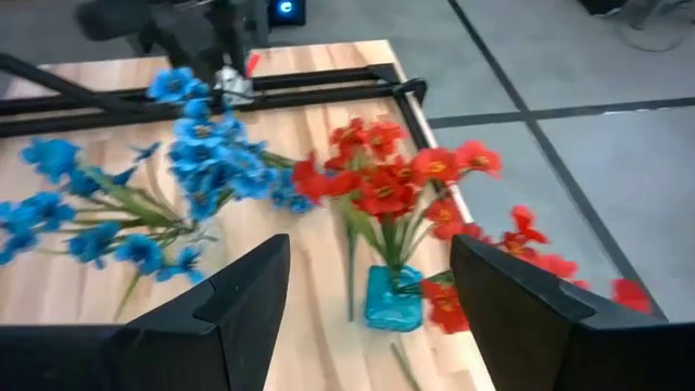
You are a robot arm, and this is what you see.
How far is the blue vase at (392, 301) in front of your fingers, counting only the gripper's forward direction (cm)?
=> 23.6 cm more.
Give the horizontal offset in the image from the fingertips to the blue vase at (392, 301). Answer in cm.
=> It's 4.1 cm right.
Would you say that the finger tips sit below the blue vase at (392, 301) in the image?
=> No.
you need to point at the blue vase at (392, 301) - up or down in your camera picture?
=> Move the hand down.
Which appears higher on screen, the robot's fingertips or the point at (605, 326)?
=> In the photo, the robot's fingertips appear higher than the point at (605, 326).
